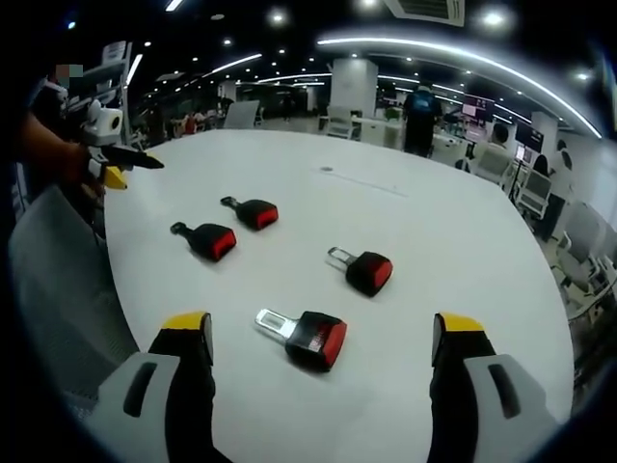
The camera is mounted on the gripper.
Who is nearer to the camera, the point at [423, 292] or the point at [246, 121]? The point at [423, 292] is closest.
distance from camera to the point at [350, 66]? The camera is 4.29 m from the point at [350, 66].
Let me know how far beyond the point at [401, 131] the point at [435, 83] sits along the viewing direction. Close to 1.28 m.
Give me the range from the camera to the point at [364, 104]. About 4.73 m.
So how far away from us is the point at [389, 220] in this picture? Roughly 0.38 m.
